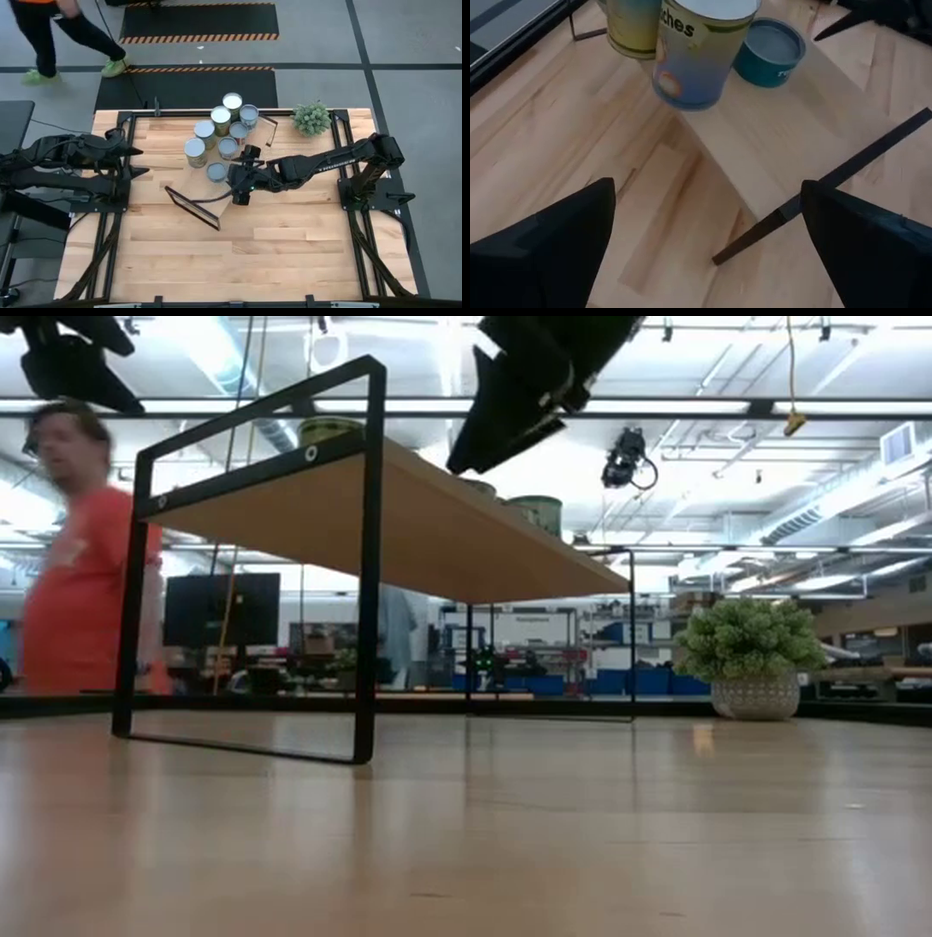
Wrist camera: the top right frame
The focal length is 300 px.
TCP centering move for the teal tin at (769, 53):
right: 0.069 m; up: 0.039 m
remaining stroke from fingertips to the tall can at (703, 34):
0.112 m
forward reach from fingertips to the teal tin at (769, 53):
0.209 m
